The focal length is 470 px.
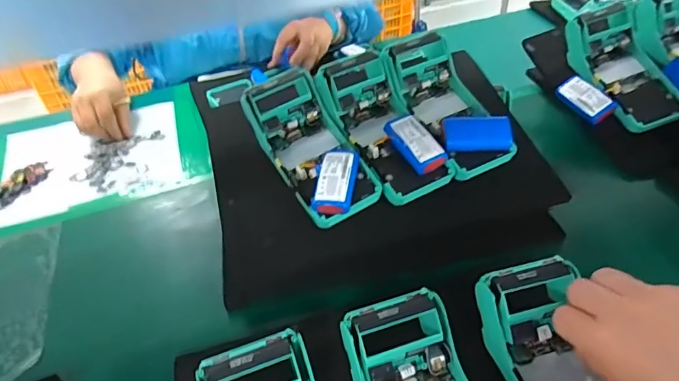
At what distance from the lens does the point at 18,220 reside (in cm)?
56.9

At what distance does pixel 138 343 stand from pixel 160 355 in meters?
0.03

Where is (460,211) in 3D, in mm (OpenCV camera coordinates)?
(128, 22, 501)

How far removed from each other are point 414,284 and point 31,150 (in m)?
0.58

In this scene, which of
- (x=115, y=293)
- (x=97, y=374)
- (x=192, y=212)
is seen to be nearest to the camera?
(x=97, y=374)

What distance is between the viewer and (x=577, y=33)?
24.17 inches

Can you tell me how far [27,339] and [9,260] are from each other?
0.396ft

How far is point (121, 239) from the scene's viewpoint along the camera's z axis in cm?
52.4

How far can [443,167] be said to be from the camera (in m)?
0.48

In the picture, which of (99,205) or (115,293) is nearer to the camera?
(115,293)

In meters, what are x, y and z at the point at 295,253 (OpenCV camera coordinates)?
(-0.045, 0.065, 0.487)

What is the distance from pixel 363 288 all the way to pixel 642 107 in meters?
0.42

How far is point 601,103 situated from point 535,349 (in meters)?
0.35

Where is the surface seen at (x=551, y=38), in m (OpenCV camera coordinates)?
(0.298, -0.213, 0.668)

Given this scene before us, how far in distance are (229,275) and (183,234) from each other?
0.11 m

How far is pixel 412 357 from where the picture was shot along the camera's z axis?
1.148 ft

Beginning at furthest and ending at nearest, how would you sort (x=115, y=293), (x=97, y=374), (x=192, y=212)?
(x=192, y=212) → (x=115, y=293) → (x=97, y=374)

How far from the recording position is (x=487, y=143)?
48.4 cm

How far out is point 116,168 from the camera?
645mm

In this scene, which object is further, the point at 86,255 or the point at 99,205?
the point at 99,205

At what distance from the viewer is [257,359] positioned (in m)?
0.32

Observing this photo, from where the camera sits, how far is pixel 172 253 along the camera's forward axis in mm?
512
